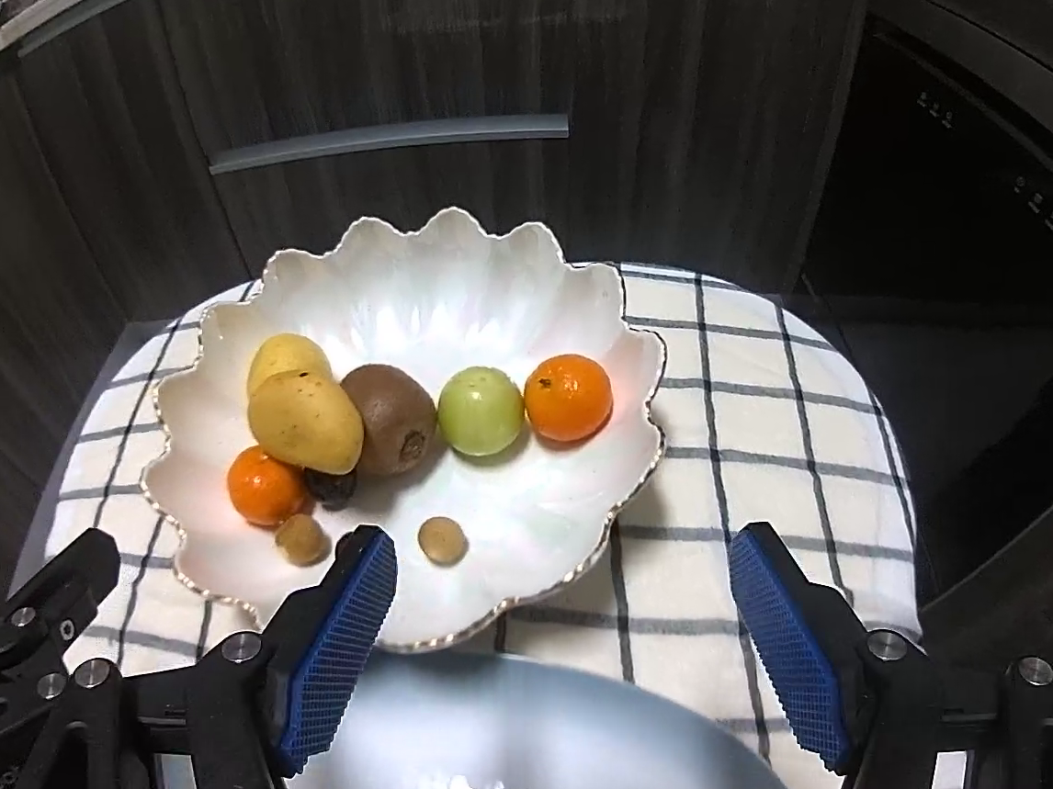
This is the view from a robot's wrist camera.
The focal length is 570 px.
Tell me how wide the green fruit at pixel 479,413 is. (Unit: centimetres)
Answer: 4.6 centimetres
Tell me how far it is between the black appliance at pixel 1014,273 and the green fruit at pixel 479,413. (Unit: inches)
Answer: 19.6 inches
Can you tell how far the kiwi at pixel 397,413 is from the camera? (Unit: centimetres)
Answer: 28.5 centimetres
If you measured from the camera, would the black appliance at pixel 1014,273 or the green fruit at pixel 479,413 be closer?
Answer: The green fruit
